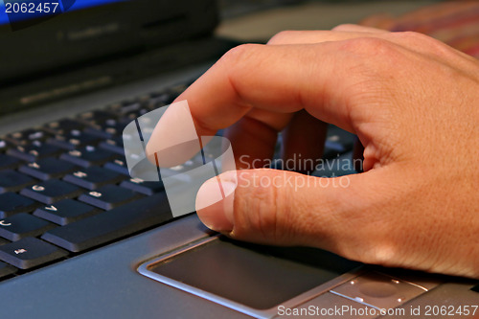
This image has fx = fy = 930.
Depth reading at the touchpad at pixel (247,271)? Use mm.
269 mm
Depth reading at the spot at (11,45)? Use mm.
395 mm
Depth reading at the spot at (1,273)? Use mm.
265 mm
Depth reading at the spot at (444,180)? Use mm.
270 mm
